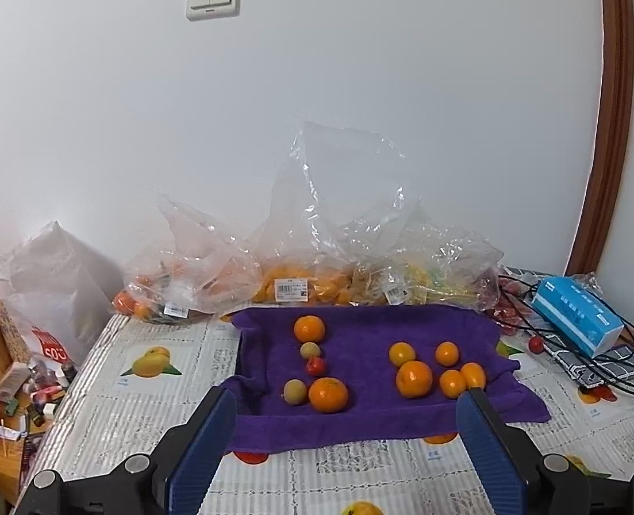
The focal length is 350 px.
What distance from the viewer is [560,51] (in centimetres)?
49.1

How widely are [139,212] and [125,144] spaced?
13.2cm

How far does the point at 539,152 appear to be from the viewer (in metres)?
0.586

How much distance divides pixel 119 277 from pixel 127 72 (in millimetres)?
401

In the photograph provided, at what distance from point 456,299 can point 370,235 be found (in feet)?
0.539

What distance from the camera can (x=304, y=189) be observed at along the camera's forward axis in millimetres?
409

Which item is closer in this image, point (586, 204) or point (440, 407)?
point (440, 407)

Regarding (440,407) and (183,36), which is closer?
(440,407)

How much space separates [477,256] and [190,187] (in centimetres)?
47.5

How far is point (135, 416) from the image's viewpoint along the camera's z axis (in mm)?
341

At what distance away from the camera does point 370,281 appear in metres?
0.535

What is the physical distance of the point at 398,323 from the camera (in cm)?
50.7

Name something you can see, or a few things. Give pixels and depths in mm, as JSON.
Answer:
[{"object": "purple towel", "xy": [376, 412], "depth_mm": 321}, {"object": "blue tissue box", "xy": [577, 314], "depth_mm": 439}, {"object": "small red fruit", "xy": [315, 366], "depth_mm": 407}]

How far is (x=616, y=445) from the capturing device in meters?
0.268

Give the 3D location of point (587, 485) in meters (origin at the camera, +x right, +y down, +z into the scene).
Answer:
(0.062, 0.051, 0.050)

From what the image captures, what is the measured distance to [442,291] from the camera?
1.643 feet

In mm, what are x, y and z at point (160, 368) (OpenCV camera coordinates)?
(-210, 141, 419)
